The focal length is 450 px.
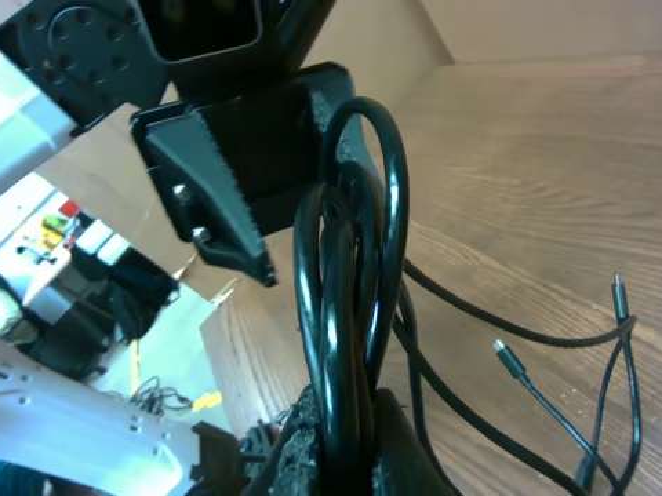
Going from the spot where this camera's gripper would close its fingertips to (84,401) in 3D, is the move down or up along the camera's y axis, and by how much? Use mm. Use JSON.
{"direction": "down", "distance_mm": 87}

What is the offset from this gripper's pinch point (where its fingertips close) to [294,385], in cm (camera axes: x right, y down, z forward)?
(-5.8, 16.3, 55.7)

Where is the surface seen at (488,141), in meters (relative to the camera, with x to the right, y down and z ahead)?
(0.259, -0.175, 0.714)

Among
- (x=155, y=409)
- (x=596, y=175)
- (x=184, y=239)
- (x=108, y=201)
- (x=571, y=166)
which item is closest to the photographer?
(x=184, y=239)

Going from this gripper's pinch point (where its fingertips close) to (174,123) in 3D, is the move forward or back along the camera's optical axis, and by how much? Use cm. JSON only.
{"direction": "forward", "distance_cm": 8.8}

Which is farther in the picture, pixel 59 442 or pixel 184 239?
pixel 59 442

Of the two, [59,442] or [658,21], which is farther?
[658,21]

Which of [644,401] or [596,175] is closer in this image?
[644,401]

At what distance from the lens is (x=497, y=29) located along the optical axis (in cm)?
79.9

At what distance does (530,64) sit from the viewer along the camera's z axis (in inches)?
30.70

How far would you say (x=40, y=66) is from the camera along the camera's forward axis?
0.233 metres

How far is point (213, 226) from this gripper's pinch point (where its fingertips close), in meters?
0.124

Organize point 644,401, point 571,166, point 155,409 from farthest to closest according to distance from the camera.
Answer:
point 155,409, point 571,166, point 644,401

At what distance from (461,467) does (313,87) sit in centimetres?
38.1

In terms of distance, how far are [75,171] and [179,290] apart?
2.853 meters

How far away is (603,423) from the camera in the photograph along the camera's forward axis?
358mm

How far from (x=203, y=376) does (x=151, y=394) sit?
51.3 centimetres

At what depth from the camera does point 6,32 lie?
22.5 cm

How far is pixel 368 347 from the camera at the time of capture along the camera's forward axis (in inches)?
3.28

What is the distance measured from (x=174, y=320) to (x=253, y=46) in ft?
10.902

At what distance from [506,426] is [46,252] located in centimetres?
393.5

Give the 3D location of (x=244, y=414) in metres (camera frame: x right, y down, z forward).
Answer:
(-0.129, 0.252, 0.689)

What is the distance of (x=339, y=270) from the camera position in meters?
0.080

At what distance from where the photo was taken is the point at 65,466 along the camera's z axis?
360 millimetres

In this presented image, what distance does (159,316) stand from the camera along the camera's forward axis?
349.2cm

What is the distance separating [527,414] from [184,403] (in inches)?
94.23

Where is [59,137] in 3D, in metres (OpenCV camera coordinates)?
(-0.146, -0.060, 0.251)
